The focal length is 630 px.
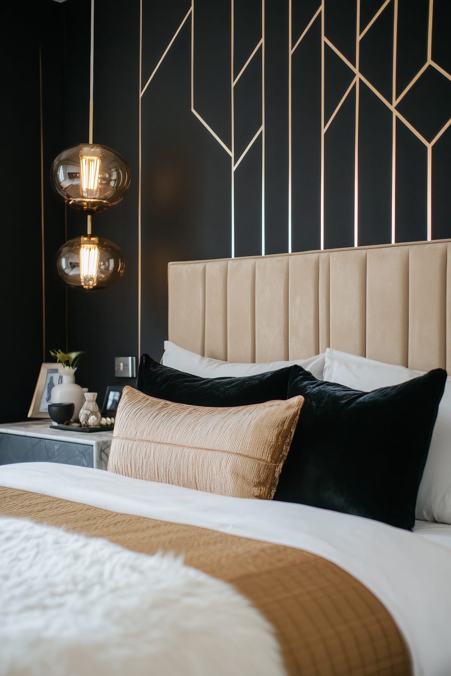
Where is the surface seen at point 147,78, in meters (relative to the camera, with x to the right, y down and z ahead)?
(-0.39, -1.29, 3.14)

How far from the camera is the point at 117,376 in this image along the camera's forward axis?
127 inches

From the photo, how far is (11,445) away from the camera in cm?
285

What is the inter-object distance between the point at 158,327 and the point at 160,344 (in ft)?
0.30

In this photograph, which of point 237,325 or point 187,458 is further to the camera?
point 237,325

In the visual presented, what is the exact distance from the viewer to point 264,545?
1217mm

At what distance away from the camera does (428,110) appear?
7.24 ft

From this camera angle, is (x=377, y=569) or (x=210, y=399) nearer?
(x=377, y=569)

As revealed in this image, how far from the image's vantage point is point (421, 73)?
7.29ft

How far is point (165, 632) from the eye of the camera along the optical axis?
866mm

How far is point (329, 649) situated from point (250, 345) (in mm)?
1678

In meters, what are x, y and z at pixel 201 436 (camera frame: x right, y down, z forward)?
(-0.06, 0.27, 1.71)

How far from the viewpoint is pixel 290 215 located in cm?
261

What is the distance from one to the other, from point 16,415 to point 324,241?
1848 millimetres

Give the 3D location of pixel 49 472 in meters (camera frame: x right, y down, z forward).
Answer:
(-0.53, 0.41, 1.92)

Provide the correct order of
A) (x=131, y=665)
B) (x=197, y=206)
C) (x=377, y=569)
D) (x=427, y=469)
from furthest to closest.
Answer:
(x=197, y=206), (x=427, y=469), (x=377, y=569), (x=131, y=665)

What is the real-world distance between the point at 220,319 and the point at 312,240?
505mm

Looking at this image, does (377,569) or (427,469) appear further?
(427,469)

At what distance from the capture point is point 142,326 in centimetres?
317

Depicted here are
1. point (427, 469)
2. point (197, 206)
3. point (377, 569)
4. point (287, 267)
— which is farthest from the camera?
point (197, 206)

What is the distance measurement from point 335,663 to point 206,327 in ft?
6.15

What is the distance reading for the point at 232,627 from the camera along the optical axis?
2.95 feet

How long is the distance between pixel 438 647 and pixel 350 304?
4.45 ft
